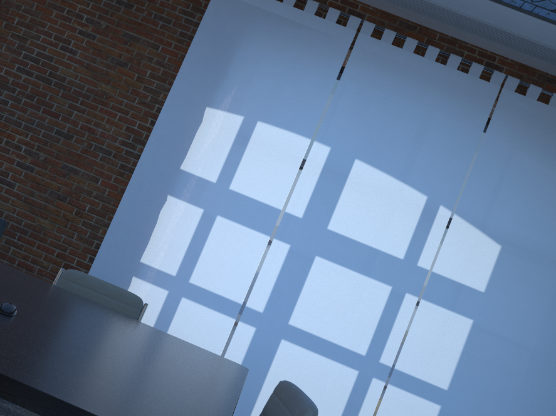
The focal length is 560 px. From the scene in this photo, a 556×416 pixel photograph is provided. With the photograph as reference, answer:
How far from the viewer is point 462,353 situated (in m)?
4.57

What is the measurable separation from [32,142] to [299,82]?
7.96 ft

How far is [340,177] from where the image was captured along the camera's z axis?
4811 millimetres

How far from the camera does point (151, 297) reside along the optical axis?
4.63m

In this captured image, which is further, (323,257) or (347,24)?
(347,24)

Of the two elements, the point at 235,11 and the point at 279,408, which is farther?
the point at 235,11

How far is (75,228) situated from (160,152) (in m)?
0.99

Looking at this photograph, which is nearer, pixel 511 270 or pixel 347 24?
pixel 511 270

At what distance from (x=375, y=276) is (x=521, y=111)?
6.31ft

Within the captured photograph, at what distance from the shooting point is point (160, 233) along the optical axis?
4718 mm

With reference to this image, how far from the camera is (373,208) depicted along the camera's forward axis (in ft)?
15.6

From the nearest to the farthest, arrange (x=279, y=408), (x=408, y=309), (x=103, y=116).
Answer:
(x=279, y=408) → (x=408, y=309) → (x=103, y=116)

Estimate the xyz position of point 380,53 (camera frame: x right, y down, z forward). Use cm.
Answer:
(89, -135, 499)

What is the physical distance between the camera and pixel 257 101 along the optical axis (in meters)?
4.91

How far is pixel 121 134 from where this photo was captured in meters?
4.94

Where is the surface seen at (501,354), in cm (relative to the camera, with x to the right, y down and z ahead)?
(184, 121, 457)

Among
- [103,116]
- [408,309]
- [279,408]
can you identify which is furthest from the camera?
[103,116]

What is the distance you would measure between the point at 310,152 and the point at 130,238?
1716 millimetres

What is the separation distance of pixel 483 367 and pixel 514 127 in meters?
2.06

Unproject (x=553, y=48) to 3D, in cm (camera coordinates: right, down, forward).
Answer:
(226, -131, 471)

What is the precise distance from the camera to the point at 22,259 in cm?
475

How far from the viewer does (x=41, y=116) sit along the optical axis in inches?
195

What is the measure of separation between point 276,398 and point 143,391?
0.77 m
